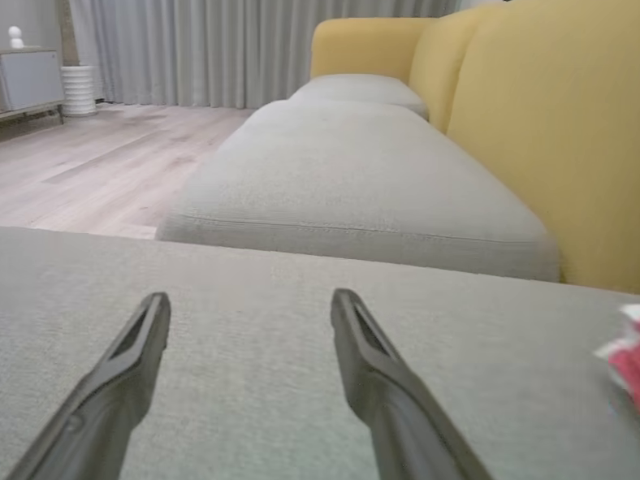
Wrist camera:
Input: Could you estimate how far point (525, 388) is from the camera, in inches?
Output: About 9.3 inches.
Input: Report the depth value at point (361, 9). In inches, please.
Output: The depth is 128.4 inches.
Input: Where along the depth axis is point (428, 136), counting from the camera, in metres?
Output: I'd estimate 0.975 metres.
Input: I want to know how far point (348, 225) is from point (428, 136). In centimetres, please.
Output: Roughly 52.4 centimetres in a straight line.
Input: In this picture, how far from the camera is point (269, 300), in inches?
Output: Approximately 11.2 inches.
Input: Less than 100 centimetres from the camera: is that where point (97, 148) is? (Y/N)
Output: N.
